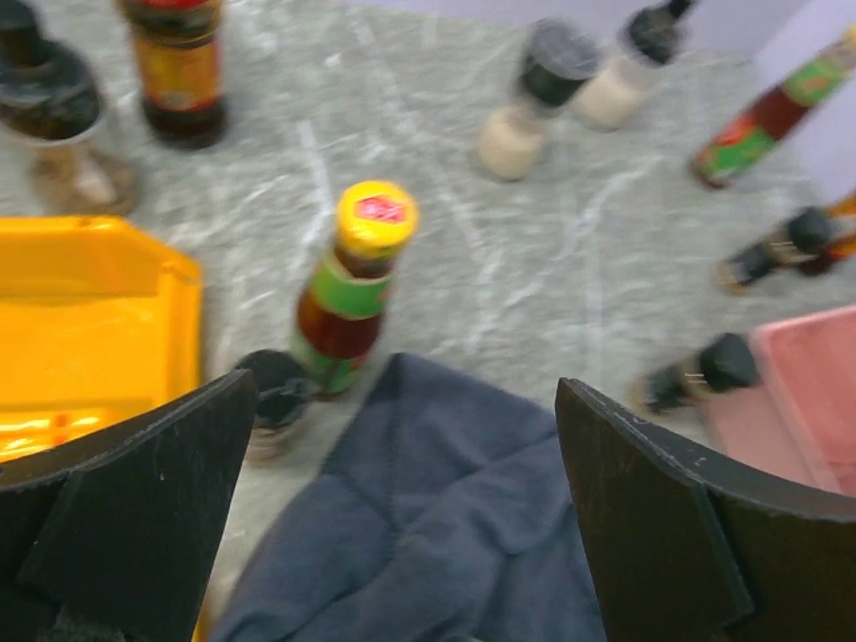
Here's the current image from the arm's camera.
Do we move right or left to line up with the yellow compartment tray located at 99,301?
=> left
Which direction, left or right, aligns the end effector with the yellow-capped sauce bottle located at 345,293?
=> left
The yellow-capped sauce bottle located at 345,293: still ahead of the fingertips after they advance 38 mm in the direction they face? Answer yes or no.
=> Yes
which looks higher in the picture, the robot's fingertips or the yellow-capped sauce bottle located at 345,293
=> The yellow-capped sauce bottle located at 345,293
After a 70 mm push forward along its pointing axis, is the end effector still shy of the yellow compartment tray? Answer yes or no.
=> Yes
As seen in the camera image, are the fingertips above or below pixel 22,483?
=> Above
